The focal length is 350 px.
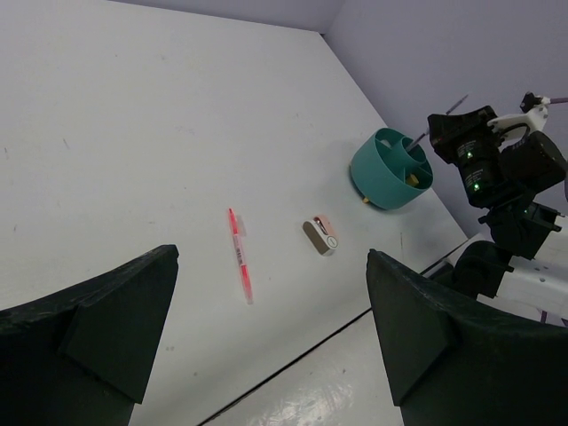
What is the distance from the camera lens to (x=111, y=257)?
404mm

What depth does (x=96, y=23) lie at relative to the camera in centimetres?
58.2

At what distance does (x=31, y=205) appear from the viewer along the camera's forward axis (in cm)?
39.0

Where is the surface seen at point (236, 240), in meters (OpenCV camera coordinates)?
(-0.068, 0.034, 0.495)

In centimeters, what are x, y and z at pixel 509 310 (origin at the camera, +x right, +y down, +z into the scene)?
(48.2, 20.0, 73.6)

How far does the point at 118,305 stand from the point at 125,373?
2.2 cm

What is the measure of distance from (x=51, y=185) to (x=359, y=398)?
0.475m

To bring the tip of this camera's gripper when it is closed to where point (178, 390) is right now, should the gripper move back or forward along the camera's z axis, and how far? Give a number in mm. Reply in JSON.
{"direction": "forward", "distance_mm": 220}

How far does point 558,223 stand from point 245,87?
56.8 centimetres

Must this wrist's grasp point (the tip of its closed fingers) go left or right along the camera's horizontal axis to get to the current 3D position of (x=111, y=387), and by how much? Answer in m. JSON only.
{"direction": "left", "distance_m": 0.042}

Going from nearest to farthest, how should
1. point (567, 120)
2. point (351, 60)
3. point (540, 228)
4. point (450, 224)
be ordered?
point (540, 228) < point (567, 120) < point (450, 224) < point (351, 60)

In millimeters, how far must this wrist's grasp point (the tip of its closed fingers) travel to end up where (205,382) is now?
302

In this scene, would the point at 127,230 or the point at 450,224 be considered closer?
the point at 127,230

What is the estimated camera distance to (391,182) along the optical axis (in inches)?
24.42

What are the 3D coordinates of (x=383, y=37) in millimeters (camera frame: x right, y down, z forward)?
(258, -461, 893)

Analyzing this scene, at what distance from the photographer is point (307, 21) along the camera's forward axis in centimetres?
94.2

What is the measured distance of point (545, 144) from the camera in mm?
437

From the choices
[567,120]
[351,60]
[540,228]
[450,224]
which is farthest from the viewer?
[351,60]

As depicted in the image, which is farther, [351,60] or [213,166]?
[351,60]

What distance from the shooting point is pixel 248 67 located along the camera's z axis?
72.9cm

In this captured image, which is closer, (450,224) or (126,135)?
(126,135)

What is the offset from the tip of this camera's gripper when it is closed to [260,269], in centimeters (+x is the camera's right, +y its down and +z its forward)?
(-2.7, 5.8, 34.5)

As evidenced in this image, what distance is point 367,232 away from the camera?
2.119ft

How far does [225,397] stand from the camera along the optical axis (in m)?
0.389

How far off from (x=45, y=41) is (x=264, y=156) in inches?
14.63

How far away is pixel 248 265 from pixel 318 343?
14.5cm

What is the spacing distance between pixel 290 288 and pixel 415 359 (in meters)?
0.416
